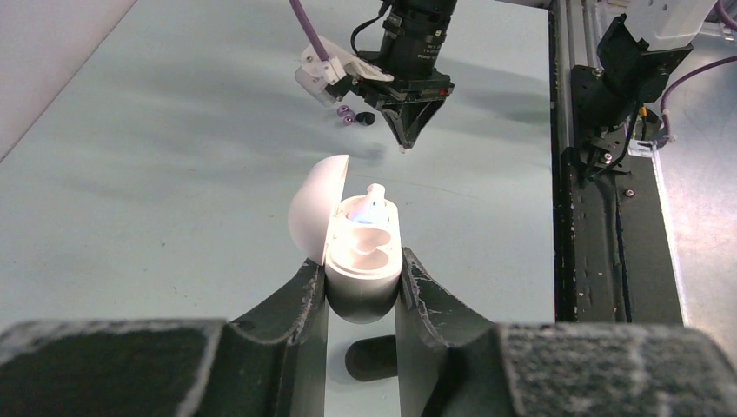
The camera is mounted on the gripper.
Q: What's the z-distance of point [488, 277] from the camera, in cm? Just the number.
A: 43.2
Q: Which one is closer up, point [103, 372] or point [704, 162]?
A: point [103, 372]
Q: ok so point [260, 216] and point [308, 213], which one is further away from the camera in this shot
A: point [260, 216]
Q: I'd like the distance from the camera to point [598, 216]. (Unit: cm) Just the number.
A: 47.1
Q: what's the real distance point [598, 216] to point [103, 372]
(Unit: cm) Just the number.
A: 53.9
Q: What distance is there between point [308, 213] and point [488, 277], in cm? Just the number.
A: 36.0
Q: Guess how far point [230, 201] is from the lens. (Unit: cm) Just the number.
A: 46.2
